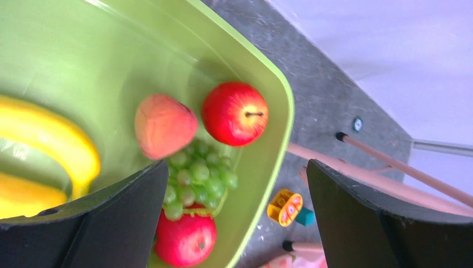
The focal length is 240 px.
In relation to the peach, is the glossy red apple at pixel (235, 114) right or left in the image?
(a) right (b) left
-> a
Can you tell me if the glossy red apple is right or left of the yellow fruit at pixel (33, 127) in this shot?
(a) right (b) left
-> a
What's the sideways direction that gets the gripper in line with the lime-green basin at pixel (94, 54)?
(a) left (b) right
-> a
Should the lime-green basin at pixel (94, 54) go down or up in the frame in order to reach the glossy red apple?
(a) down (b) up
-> a
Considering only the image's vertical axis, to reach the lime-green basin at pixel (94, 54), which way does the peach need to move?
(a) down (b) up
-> b
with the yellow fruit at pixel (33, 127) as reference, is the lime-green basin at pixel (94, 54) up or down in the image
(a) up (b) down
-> a
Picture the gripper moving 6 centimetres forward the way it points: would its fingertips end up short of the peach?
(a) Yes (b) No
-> a
